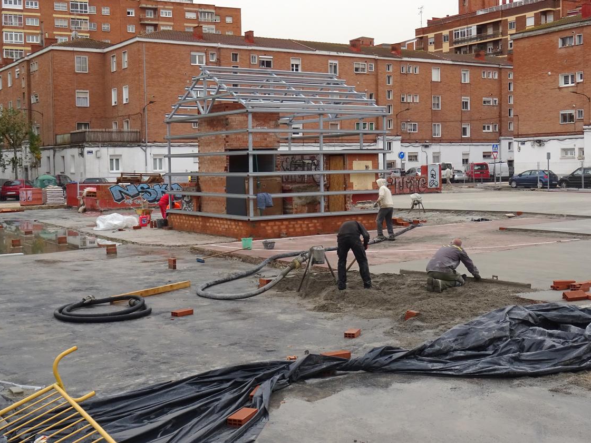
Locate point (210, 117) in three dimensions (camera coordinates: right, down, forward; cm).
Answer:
(-280, -340, 2287)

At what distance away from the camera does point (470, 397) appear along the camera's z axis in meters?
6.60

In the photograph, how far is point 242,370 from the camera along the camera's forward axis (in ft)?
23.9

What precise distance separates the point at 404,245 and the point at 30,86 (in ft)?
182

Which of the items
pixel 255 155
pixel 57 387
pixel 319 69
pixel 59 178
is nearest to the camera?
pixel 57 387

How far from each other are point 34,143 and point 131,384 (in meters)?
56.6

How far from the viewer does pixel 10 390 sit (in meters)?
7.28

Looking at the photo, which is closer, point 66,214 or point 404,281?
point 404,281

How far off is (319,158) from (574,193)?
24798mm

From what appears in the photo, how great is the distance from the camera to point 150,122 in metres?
53.9

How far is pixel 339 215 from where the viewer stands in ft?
70.2

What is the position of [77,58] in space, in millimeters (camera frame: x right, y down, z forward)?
(-18453, -13774, 59132)

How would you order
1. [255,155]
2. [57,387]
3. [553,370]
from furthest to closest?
[255,155] → [553,370] → [57,387]

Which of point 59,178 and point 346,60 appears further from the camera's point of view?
point 346,60

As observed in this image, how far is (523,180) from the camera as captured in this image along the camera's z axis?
48.1 metres

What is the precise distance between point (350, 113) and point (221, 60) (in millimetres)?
37287

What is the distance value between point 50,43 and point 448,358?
6184 centimetres

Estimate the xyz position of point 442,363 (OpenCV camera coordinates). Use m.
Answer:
(1.59, 1.54, 7.51)

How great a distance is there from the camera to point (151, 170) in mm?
53849

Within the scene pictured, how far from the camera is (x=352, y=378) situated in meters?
7.30

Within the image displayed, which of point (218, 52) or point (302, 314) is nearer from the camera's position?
point (302, 314)

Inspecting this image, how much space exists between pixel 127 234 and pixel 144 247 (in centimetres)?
333

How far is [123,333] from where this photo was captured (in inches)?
386
